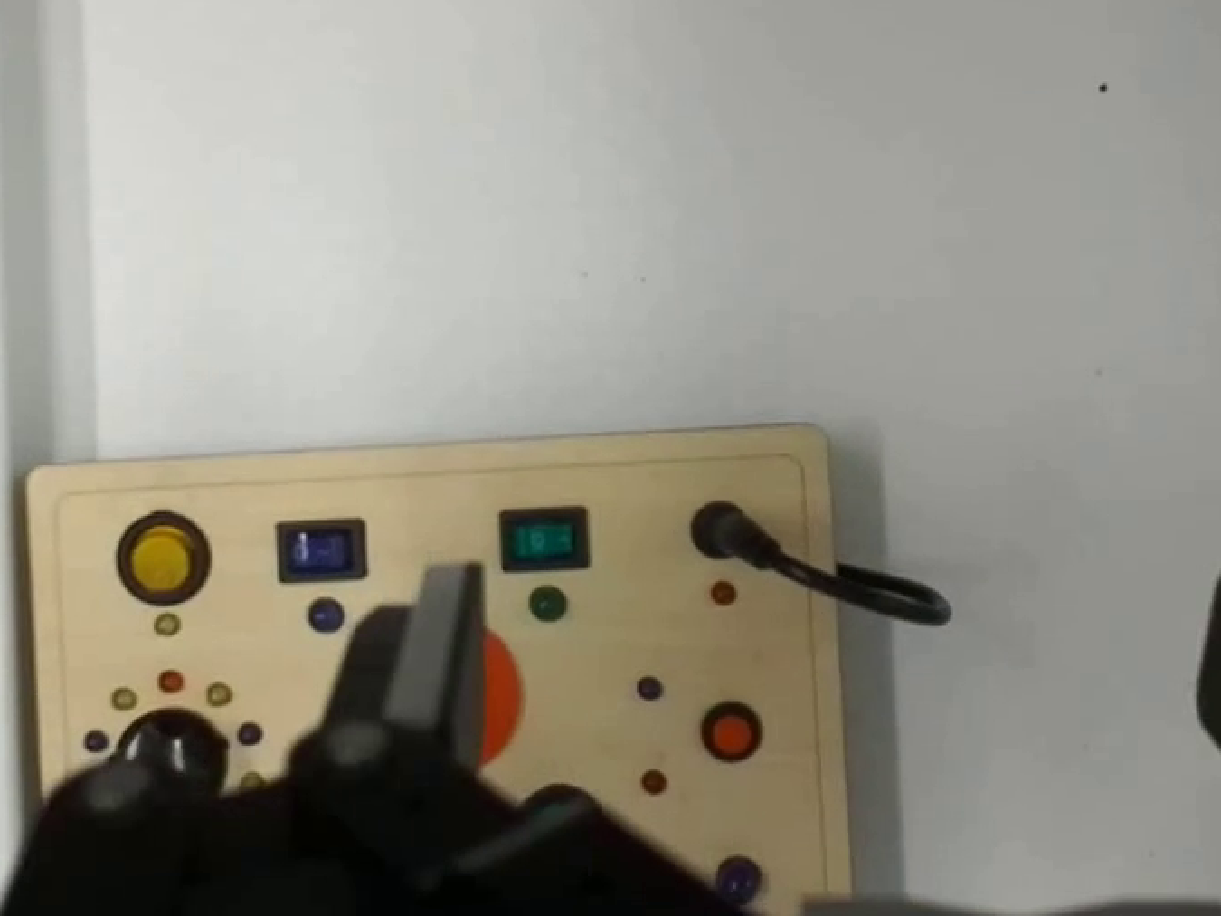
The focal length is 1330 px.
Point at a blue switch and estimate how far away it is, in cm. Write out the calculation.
Pixel: (319, 549)
Edges: (278, 554), (365, 548)
Apparent span = sqrt((365 - 278)^2 + (554 - 548)^2) = 87 px
Real span ≈ 2.2 cm
Depth = focal length * real span / apparent span = 1330 * 2.2 / 87 = 33.6 cm
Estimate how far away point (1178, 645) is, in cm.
34.2
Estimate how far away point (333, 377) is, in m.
0.36
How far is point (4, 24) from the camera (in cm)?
34.9
